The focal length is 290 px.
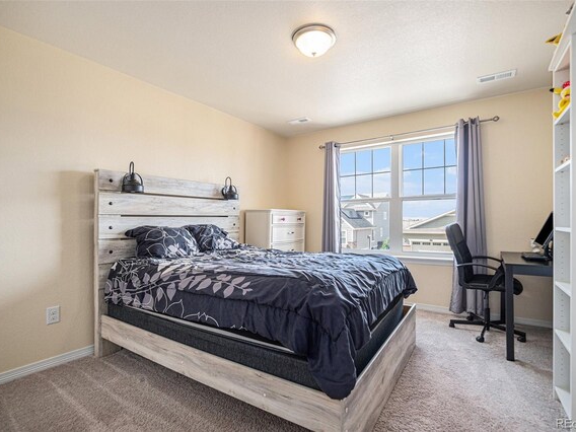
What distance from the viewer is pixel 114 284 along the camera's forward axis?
242 cm

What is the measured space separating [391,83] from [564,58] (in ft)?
4.84

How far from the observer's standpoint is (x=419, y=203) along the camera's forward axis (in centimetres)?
390

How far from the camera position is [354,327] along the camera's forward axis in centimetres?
137

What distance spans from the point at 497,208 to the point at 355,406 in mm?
3011

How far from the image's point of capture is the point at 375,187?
13.9ft

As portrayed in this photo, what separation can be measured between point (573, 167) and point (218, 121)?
3.45m

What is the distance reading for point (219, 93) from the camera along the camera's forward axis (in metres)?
3.27

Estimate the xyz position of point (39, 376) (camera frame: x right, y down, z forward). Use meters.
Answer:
(-1.80, 1.16, 2.19)

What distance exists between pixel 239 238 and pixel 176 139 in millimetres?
1521

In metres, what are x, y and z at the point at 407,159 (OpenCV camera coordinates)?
(1.64, -0.77, 3.98)

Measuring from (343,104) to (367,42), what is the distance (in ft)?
4.19

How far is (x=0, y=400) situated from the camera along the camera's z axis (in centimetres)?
190

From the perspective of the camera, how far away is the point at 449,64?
2.60m

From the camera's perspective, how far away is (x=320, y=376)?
126 cm

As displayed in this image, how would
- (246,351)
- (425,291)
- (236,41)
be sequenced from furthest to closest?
(425,291) > (236,41) > (246,351)

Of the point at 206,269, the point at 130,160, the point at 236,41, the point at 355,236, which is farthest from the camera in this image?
the point at 355,236

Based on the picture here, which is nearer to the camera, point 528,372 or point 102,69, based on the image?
point 528,372

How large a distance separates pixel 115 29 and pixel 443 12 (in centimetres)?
233

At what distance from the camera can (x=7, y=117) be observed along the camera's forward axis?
218cm

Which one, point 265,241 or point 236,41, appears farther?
point 265,241

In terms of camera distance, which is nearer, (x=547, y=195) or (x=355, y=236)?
(x=547, y=195)

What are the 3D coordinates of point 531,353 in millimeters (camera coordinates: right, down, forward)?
(2053, 1155, 2407)
